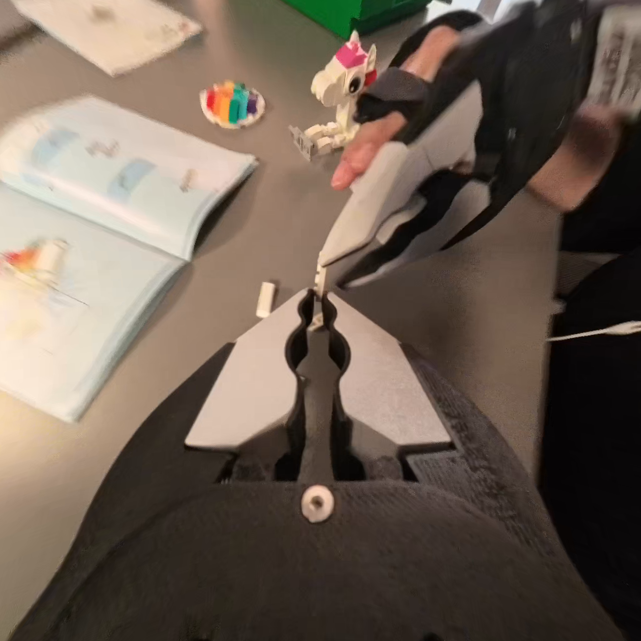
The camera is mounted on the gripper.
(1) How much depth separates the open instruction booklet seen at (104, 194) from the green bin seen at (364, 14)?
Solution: by 10.9 cm
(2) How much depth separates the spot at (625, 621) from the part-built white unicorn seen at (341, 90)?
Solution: by 9.2 cm
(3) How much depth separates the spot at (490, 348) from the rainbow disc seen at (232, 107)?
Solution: by 6.2 cm
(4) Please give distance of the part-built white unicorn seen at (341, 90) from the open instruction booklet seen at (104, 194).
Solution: It comes to 20.2 cm.
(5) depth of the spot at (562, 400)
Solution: It's 18.4 cm away.
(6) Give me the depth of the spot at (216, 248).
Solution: That's 21.6 cm.
